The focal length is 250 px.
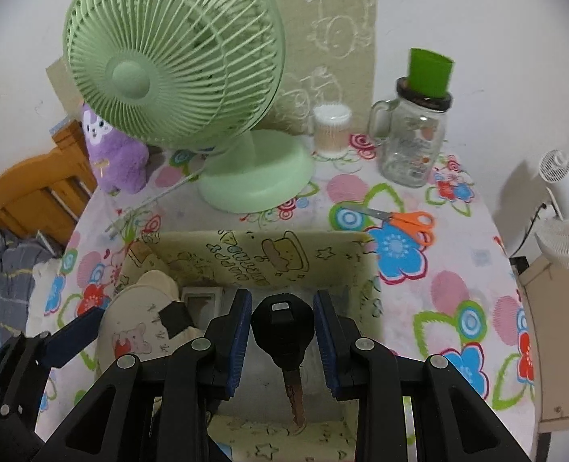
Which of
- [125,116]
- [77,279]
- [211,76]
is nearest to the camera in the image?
[211,76]

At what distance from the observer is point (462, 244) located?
0.257 metres

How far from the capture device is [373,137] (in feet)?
1.047

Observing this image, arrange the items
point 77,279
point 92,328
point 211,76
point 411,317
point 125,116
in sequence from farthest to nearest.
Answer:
point 77,279 → point 411,317 → point 125,116 → point 211,76 → point 92,328

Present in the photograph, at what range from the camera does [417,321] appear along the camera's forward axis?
21.5 cm

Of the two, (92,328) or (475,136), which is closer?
(92,328)

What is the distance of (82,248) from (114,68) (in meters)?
0.328

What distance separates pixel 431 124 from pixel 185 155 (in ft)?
1.291

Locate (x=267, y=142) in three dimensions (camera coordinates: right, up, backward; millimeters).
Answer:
(-26, 134, -362)

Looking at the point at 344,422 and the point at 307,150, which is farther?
the point at 307,150

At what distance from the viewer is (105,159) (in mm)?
316

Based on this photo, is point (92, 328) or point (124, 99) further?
point (124, 99)

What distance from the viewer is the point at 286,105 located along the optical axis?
37.3cm

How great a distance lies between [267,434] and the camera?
0.409 feet

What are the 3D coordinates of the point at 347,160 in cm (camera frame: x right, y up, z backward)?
(9.5, 10.6, -35.8)

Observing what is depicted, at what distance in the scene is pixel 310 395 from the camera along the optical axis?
183mm

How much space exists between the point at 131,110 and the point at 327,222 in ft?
0.792

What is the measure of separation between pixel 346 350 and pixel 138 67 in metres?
0.199

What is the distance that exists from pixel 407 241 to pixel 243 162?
235 mm

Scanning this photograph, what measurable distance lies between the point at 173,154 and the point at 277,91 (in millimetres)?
325

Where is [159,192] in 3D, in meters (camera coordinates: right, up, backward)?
(-0.202, 0.063, -0.364)

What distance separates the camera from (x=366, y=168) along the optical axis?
1.137 ft

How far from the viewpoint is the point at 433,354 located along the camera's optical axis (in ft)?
0.630
